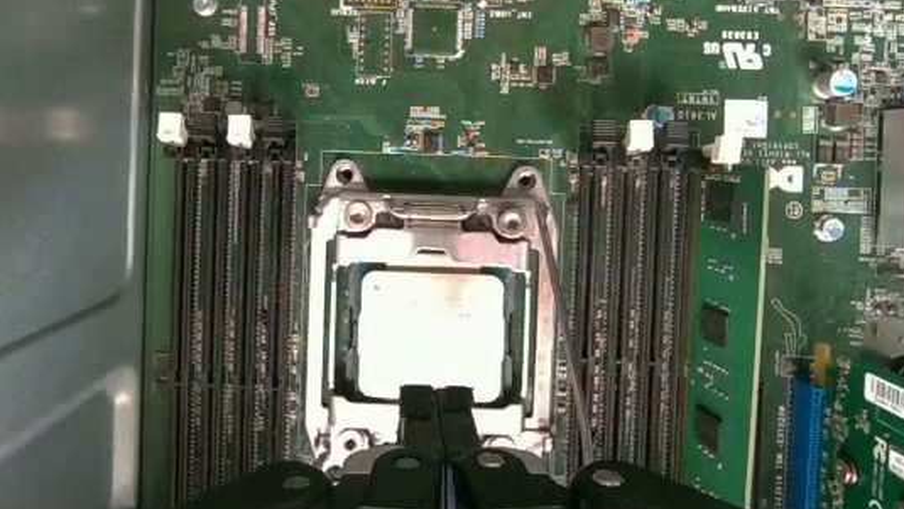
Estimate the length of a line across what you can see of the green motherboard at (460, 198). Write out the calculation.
Real size ~ 22.5 cm
Endpoints: (151, 183), (878, 219)
Size in the image = sqrt((878 - 151)**2 + (219 - 183)**2) = 728 px
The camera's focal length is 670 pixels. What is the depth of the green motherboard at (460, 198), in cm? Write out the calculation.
Depth = focal length * real size / size in the image = 670 * 22.5 / 728 = 20.7 cm
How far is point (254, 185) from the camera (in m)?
0.21
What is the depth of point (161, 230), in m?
0.21
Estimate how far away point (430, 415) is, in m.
0.14
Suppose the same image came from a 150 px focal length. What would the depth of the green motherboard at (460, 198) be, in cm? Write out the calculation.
Depth = focal length * real size / size in the image = 150 * 22.5 / 728 = 4.6 cm
